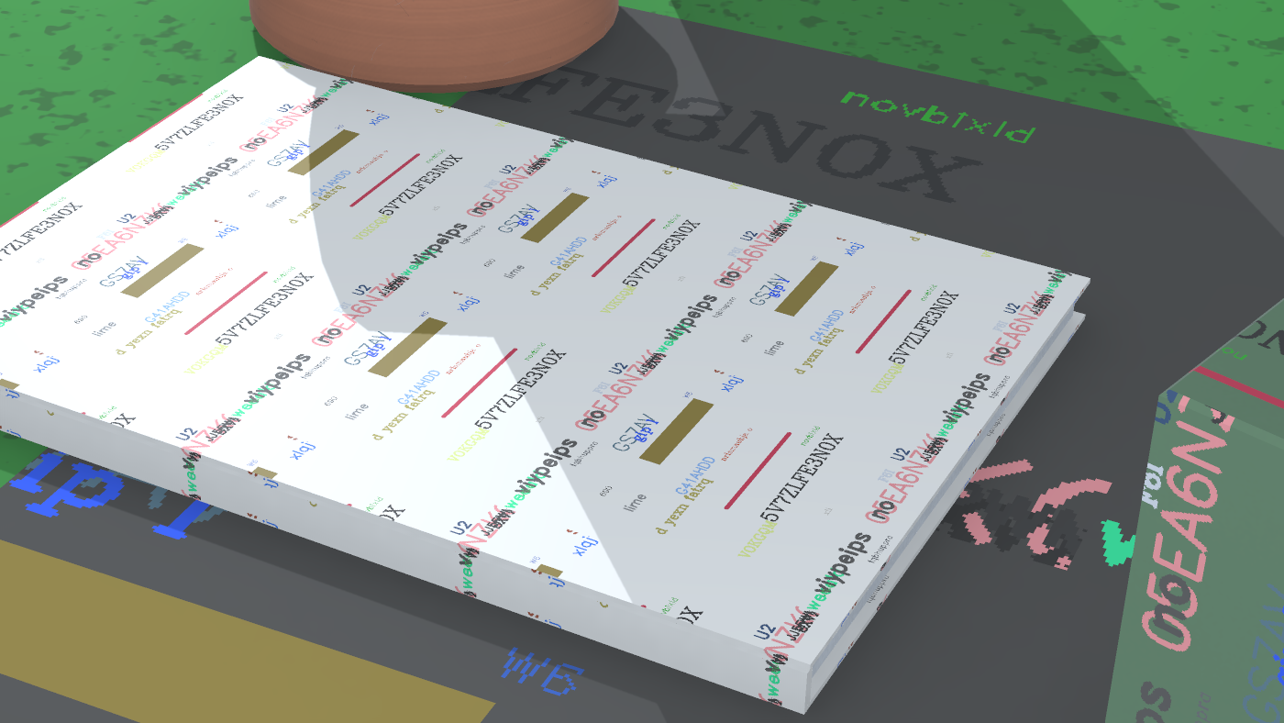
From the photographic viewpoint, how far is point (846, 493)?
15.96 inches

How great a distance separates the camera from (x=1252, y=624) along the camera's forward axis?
286 millimetres

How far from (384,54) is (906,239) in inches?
5.11

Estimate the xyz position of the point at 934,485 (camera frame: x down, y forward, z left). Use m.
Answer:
(0.021, 0.408, -0.048)

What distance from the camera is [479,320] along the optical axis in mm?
448

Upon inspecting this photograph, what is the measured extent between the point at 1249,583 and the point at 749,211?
0.701 ft

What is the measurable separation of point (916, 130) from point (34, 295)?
0.194 metres

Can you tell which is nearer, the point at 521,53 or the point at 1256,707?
the point at 1256,707

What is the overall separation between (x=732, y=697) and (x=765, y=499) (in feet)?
0.133

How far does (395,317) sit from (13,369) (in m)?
0.068

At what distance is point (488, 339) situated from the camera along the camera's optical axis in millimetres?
443

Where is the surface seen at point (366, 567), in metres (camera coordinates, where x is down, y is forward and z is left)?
(0.034, 0.400, 0.045)

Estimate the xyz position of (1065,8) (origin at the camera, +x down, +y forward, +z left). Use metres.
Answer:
(-0.085, 0.590, -0.102)

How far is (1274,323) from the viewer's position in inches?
11.55

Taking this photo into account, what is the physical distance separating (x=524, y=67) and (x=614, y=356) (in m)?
0.124

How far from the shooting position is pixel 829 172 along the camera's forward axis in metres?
0.517

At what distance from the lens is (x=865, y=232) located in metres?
0.478

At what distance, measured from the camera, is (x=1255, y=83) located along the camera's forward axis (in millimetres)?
558

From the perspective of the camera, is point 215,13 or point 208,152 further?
point 215,13

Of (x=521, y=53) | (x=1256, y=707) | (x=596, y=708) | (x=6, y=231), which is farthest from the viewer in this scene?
(x=521, y=53)

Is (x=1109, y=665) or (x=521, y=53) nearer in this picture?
(x=1109, y=665)

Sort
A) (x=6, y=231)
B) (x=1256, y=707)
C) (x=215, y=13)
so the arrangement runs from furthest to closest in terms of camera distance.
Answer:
1. (x=215, y=13)
2. (x=6, y=231)
3. (x=1256, y=707)

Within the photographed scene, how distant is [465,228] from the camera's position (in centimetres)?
47.6
